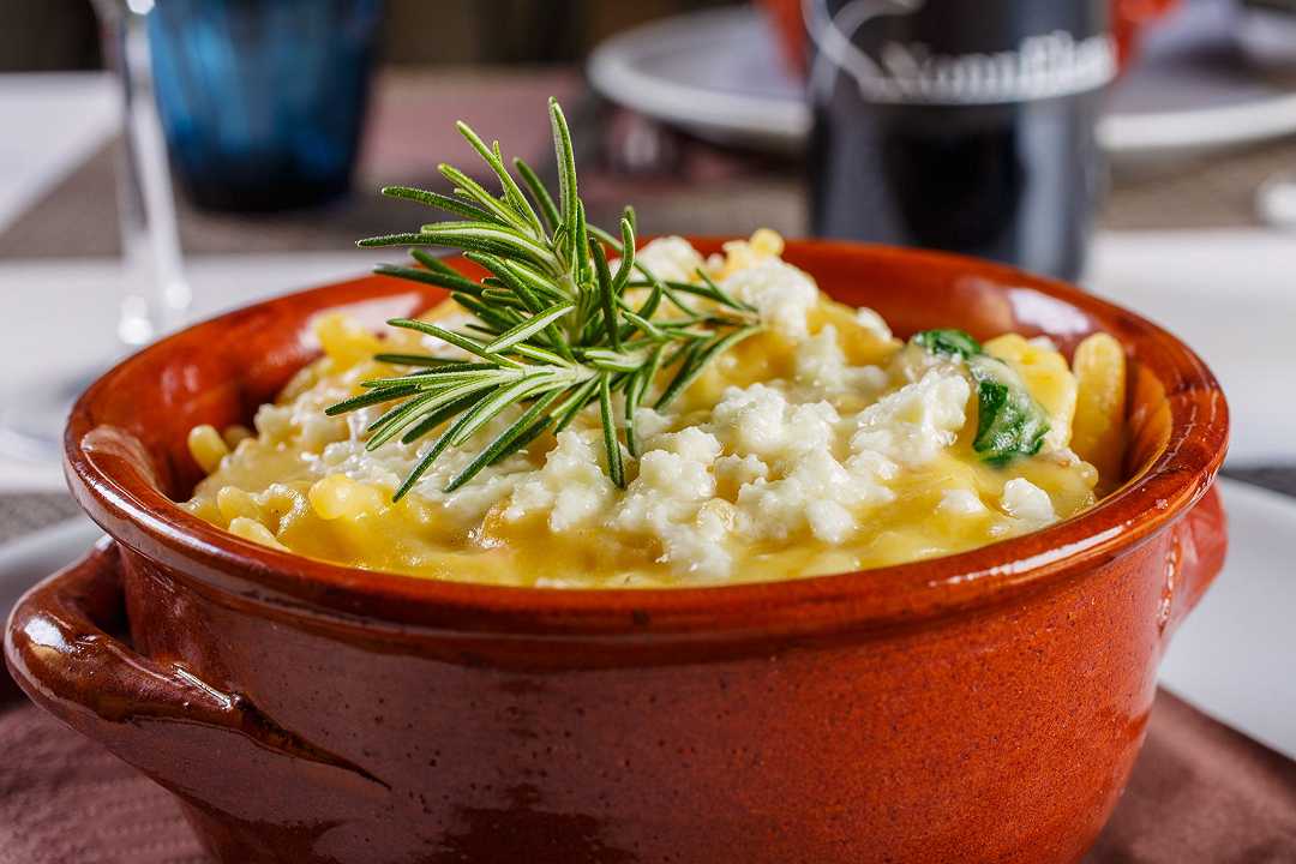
Question: which is deeper the bowl handle at (1195, 556) or the bowl rim
Answer: bowl handle

Question: How far are the green spinach leaf at (994, 397) and the bowl handle at (1195, 556) from each other in mm? Just the number.
Answer: 37

Question: Estimate the actual length of the bowl rim. (Unit: mm) Just the number.
Answer: 123

Question: How far away does the green spinach leaf sit from the point where this was shot in mm? Just the number.
Answer: 324

